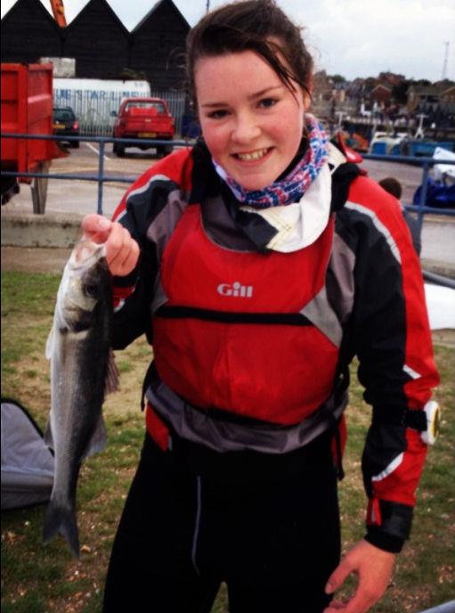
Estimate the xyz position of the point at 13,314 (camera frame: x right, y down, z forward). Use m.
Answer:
(-1.68, 0.06, 6.62)

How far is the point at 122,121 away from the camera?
448cm

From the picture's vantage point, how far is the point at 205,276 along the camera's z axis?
5.46ft

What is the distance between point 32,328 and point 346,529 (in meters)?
3.42

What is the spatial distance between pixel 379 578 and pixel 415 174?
994 inches

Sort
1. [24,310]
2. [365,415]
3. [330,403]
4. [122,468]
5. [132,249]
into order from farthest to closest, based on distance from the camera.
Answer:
[24,310] → [365,415] → [122,468] → [330,403] → [132,249]

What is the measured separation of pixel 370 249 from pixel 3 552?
252 cm

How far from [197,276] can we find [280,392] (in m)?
0.28

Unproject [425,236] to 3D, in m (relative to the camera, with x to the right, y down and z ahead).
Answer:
(3.10, -1.10, 13.22)

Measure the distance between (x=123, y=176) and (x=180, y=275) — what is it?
7.08 m

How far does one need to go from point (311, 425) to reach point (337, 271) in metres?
0.35

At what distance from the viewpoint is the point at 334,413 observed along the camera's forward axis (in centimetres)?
179

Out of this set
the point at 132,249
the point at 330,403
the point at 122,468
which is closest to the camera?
the point at 132,249

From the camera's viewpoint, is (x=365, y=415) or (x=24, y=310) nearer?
(x=365, y=415)

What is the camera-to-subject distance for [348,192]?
166 centimetres

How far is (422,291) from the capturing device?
1659 mm

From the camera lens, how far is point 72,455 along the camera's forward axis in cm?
162

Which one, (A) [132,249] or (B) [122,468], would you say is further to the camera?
(B) [122,468]

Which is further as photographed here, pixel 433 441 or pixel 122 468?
pixel 122 468

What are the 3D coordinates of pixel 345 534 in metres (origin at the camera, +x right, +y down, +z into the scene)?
(0.53, 1.01, 3.74)

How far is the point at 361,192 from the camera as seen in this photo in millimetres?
1653

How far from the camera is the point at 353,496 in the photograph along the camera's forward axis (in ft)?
13.1

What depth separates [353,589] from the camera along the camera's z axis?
327cm
